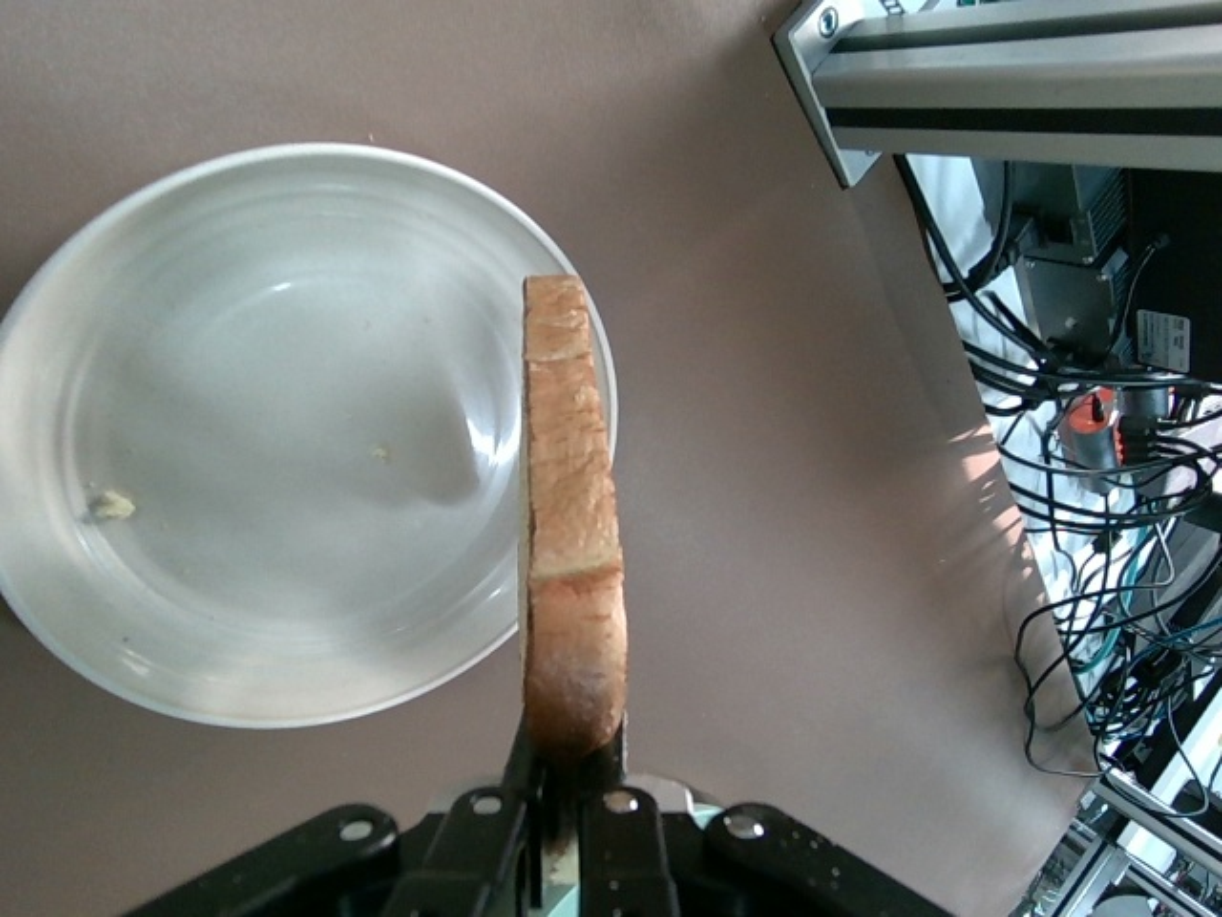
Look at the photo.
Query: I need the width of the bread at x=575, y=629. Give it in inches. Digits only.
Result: 0.6
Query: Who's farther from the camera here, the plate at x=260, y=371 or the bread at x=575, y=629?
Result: plate
